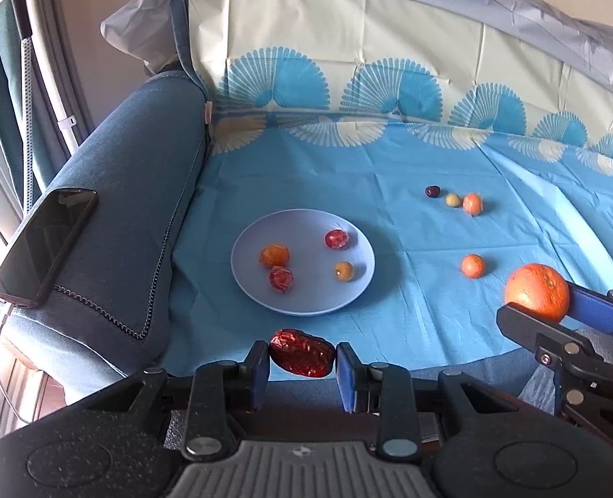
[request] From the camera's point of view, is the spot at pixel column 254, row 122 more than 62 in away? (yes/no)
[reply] no
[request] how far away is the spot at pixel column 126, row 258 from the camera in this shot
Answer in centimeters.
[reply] about 34.2 cm
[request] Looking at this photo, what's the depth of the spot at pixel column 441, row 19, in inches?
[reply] about 24.6 in
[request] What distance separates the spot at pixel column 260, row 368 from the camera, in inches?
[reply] about 4.4 in
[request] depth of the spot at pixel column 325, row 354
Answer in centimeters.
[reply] about 13.8 cm
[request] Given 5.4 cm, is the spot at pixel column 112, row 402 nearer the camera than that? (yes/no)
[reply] no
